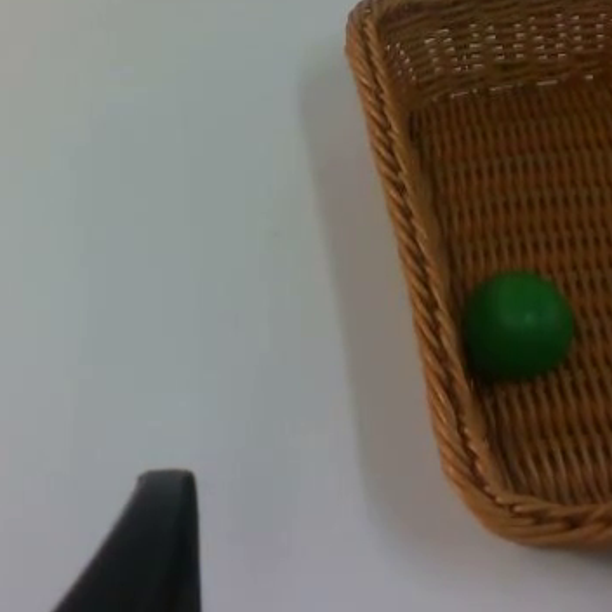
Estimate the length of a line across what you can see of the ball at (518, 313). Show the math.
Actual size ≈ 4.5 cm
Endpoints: (518, 272), (518, 379)
Apparent size = 379 - 272 = 107 px
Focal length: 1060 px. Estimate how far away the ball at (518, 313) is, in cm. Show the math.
Depth = focal length × actual size / apparent size = 1060 × 4.5 / 107 = 44.6 cm
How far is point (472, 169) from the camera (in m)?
0.54
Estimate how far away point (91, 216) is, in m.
0.55
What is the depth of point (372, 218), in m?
0.53
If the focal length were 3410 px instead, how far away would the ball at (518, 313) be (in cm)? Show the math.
Depth = focal length × actual size / apparent size = 3410 × 4.5 / 107 = 143.4 cm
